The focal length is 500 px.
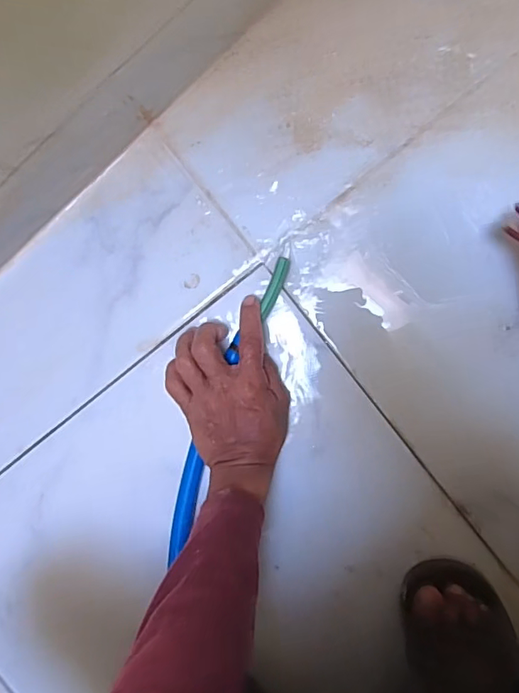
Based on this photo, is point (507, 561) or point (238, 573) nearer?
point (238, 573)

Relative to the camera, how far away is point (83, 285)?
52.0cm

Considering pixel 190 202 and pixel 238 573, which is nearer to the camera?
pixel 238 573

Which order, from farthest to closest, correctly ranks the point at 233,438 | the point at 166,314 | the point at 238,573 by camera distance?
the point at 166,314 → the point at 233,438 → the point at 238,573

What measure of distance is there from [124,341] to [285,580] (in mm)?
297

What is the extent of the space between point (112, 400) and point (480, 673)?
439 millimetres

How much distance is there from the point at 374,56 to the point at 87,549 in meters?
0.593

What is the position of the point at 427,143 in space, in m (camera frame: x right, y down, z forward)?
(0.166, -0.201, 0.471)

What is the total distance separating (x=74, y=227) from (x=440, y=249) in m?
0.370

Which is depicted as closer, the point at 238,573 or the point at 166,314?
the point at 238,573

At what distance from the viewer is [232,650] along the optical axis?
0.355m

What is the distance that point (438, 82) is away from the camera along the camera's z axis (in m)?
0.467

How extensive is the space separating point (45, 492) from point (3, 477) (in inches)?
1.78

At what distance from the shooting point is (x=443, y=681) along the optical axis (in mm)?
466

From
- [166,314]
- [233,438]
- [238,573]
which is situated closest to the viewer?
[238,573]

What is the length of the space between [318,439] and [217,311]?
0.553 feet

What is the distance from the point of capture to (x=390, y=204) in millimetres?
481

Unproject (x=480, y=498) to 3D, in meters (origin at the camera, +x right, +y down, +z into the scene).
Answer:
(0.224, 0.153, 0.493)

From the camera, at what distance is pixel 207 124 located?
0.501m

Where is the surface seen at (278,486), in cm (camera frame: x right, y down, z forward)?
(2.1, 14.4, 52.2)

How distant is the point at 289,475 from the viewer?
1.703 feet

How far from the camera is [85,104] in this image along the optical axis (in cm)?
42.3

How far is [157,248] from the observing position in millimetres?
511
